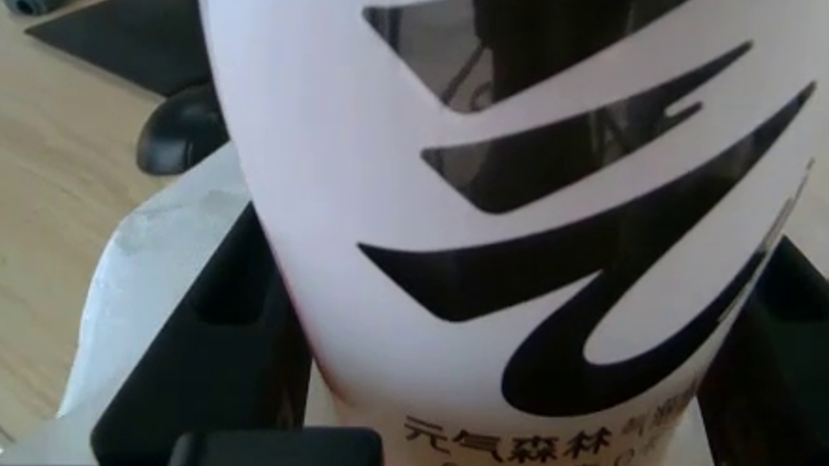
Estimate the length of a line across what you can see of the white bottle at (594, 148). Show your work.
Physical size ≈ 6.2 cm
Edge pixels: (237, 148), (816, 148)
Apparent size = 816 − 237 = 579 px
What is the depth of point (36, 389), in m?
0.251
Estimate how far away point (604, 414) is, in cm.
7.6
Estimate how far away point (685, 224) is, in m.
0.062
